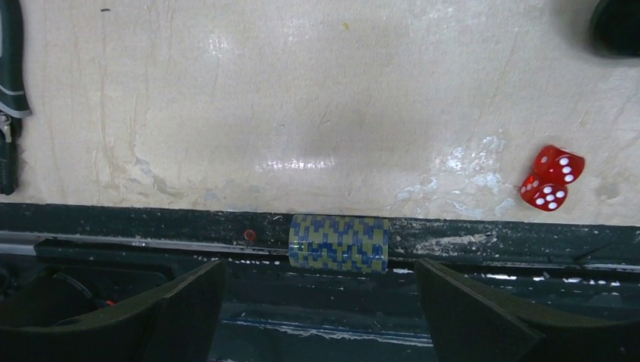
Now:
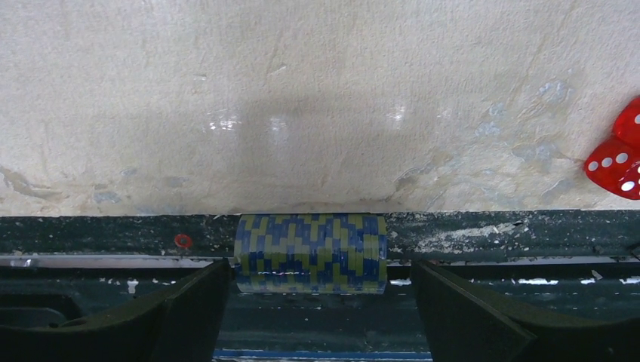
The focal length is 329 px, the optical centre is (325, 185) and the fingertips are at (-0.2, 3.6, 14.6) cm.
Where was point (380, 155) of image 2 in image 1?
[385, 177]
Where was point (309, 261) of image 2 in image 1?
[337, 244]
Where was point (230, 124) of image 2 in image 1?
[294, 154]
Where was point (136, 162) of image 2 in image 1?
[234, 175]
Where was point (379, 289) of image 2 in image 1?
[382, 267]
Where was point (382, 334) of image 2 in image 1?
[387, 315]
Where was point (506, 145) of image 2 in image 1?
[467, 174]
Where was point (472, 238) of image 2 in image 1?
[455, 244]
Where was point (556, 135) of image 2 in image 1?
[498, 169]
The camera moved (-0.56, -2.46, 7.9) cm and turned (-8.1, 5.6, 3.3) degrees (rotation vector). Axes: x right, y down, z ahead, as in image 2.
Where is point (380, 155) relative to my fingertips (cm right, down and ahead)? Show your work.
Same point in image 1: (385, 177)
Lens distortion: small
Without the rotation = (385, 177) rotated by (8.1, -5.6, -3.3) degrees = (351, 128)
Parallax in x = 351 - 380 = -29 px
Pixels from centre = 351 - 325 = 26 px
Depth = (focal length × move right - pixels from centre × move ahead) / parallax = (329 × (-0.56) - 26 × 7.9) / (-29) = (-184.24 - 205.4) / (-29) = -389.64 / (-29) = 13.4 cm
Right of the camera = (x - centre x) × depth / focal length = (380 - 325) × 13.4 / 329 = 2.2 cm
Down from the camera = (y - centre y) × depth / focal length = (155 - 185) × 13.4 / 329 = -1.2 cm
From the fingertips = (right, down, depth) - fingertips = (2.2, -1.2, 13.4) - (-0.2, 3.6, 14.6) = (2.4, -4.8, -1.2) cm
If I closed now, would that point be between the fingertips? no
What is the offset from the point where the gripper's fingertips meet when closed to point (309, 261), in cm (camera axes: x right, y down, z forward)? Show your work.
Same point in image 1: (337, 244)
Lens distortion: small
Without the rotation = (337, 244) rotated by (8.1, -5.6, -3.3) degrees = (307, 197)
Parallax in y = 197 - 261 = -64 px
Pixels from centre = 197 - 185 = 12 px
Depth = (focal length × move down - pixels from centre × move ahead) / parallax = (329 × (-2.46) - 12 × 7.9) / (-64) = (-809.34 - 94.8) / (-64) = -904.14 / (-64) = 14.1 cm
Right of the camera = (x - centre x) × depth / focal length = (309 - 325) × 14.1 / 329 = -0.7 cm
Down from the camera = (y - centre y) × depth / focal length = (261 - 185) × 14.1 / 329 = 3.3 cm
From the fingertips = (right, down, depth) - fingertips = (-0.7, 3.3, 14.1) - (-0.2, 3.6, 14.6) = (-0.5, -0.3, -0.5) cm
If I closed now, would that point be between the fingertips? yes
